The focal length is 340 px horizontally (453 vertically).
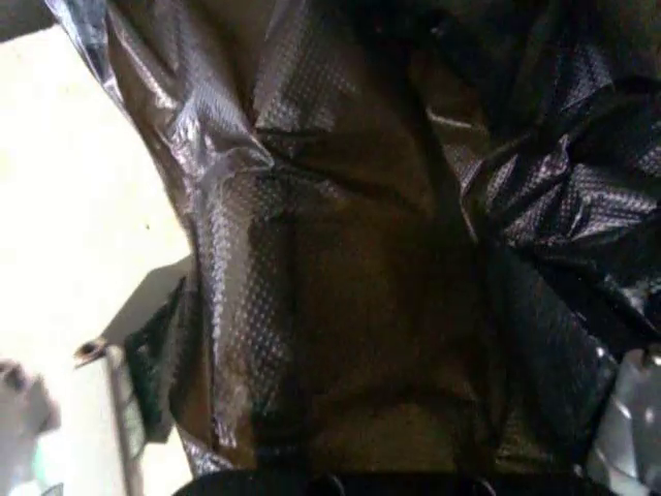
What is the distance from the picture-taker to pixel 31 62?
1.357 feet

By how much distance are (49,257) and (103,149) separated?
10.8 cm

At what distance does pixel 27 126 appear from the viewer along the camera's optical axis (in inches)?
15.70

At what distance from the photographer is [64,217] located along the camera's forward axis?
37.6 cm

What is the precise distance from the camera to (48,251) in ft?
1.21

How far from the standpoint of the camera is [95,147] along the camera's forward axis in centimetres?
39.1

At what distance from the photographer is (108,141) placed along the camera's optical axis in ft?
1.29

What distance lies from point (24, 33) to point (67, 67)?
2.61 inches

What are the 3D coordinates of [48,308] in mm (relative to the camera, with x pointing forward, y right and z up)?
(355, -300, -49)

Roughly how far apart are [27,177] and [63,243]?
0.08 metres

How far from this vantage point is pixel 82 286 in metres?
0.36

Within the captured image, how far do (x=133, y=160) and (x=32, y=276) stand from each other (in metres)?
0.14

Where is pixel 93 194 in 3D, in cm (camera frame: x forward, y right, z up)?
(38.0, -26.8, 4.5)

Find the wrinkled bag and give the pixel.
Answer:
(342, 259)

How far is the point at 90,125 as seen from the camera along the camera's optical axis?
39.7 cm
